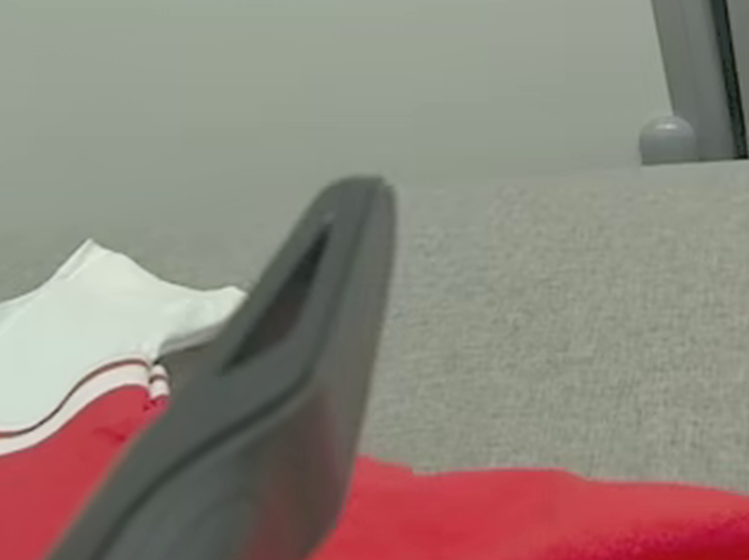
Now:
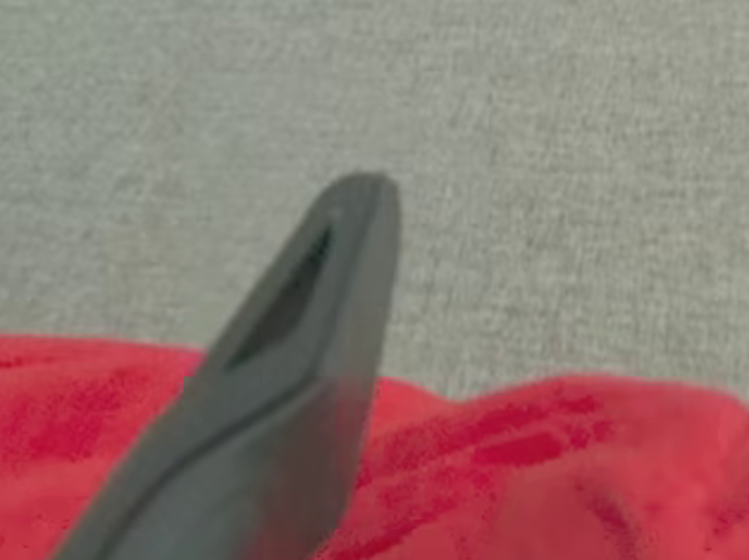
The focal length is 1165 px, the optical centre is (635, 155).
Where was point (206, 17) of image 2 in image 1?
[473, 379]
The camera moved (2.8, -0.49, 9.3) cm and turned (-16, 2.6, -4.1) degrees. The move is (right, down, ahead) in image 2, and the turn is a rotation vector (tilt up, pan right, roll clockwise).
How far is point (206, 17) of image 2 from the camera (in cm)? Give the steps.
Same point in image 1: (473, 379)
Lens distortion: small
With the camera's turn undone = (473, 379) rotated by (16, -2.6, 4.1) degrees = (417, 37)
Parallax in x = 417 − 206 = 211 px
Pixels from centre = 417 − 635 = -218 px
Depth = (focal length × move right − pixels from centre × move ahead) ÷ parallax = (1165 × 2.8 − (-218) × 9.3) ÷ 211 = (3262 − (-2027.4)) ÷ 211 = 5289.4 ÷ 211 = 25.1 cm
